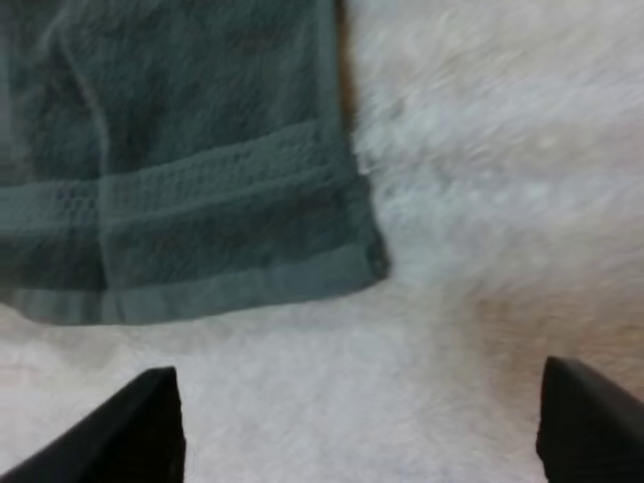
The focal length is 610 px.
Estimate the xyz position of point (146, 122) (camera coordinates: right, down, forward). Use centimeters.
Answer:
(-8.7, -6.1, 29.3)

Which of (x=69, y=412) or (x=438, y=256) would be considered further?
(x=69, y=412)

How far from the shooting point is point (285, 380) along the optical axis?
263mm

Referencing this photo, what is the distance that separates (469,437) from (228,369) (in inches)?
4.31

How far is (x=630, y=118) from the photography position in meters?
0.21

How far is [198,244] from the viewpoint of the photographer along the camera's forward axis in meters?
0.28

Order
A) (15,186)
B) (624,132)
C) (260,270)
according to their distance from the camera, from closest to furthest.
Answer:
(624,132), (260,270), (15,186)

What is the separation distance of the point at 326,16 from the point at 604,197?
0.432 feet

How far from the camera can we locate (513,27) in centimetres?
22.6

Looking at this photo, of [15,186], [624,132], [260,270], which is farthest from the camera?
[15,186]

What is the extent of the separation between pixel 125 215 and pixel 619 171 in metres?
0.22

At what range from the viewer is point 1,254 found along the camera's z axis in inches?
13.53

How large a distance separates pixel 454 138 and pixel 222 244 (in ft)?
0.37

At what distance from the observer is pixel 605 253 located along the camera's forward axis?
0.685ft

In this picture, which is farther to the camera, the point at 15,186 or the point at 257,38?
the point at 15,186

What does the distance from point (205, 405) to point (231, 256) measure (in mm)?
69

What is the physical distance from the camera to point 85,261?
316mm

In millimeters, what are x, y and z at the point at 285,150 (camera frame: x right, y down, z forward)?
(-19, -43, 265)

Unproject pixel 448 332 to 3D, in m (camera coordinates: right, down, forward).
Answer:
(0.045, 0.031, 0.232)

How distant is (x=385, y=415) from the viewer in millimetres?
242

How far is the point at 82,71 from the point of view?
31.5 cm

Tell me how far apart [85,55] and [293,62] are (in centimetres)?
12.1

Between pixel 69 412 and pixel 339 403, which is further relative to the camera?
pixel 69 412
